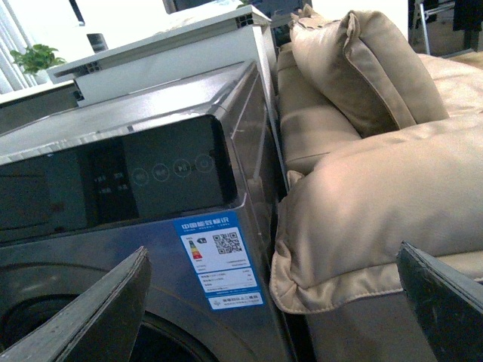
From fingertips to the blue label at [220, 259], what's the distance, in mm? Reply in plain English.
Measured at the fingertips, my distance to the blue label at [220, 259] is 237 millimeters.

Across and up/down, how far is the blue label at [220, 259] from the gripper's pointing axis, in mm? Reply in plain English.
The in-plane displacement from the gripper axis to the blue label at [220, 259] amounts to 31 millimeters to the left and 165 millimeters down.

